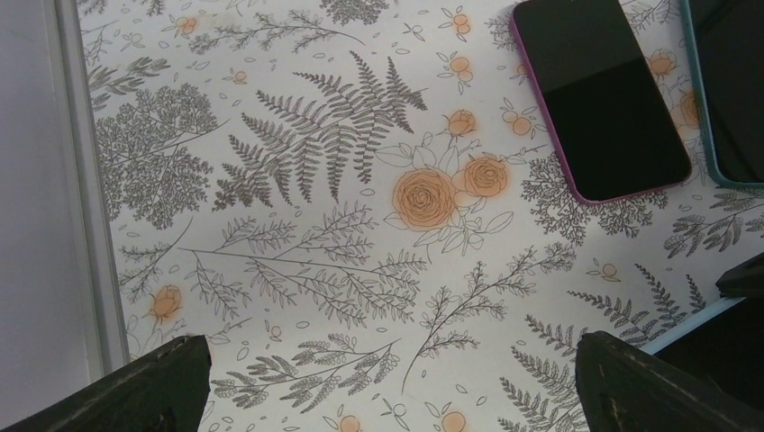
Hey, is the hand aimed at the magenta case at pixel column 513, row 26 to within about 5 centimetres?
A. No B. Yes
A
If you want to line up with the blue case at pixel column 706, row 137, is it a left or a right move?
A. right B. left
A
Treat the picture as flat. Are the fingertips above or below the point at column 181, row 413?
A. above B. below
A
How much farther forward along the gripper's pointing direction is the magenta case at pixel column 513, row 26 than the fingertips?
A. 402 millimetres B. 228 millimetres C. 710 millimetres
B
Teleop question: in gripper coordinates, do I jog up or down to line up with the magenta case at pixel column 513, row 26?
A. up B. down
A
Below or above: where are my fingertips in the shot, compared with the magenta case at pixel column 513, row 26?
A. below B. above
A
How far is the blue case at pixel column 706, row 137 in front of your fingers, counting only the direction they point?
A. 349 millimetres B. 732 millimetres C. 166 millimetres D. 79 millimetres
C
